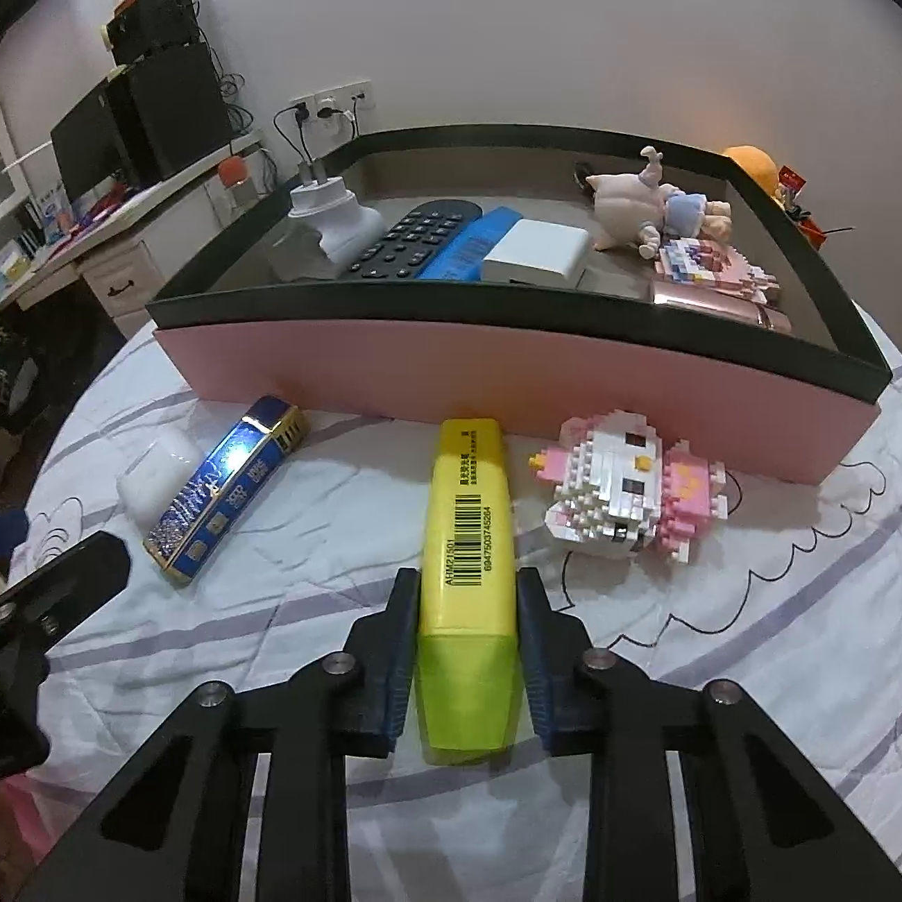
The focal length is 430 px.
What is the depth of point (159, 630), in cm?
11.7
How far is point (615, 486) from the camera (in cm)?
10.8
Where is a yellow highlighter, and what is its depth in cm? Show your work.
Position in the image: (466, 608)
Edge pixels: (422, 585), (515, 585)
Apparent size = 515 - 422 = 93 px
Real size ≈ 2.4 cm
Distance = focal length × real size / apparent size = 430 × 2.4 / 93 = 11.1 cm
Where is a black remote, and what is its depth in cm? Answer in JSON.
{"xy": [412, 242], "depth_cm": 19.6}
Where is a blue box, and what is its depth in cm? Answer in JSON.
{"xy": [200, 515], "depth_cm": 12.8}
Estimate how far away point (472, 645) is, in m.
0.099
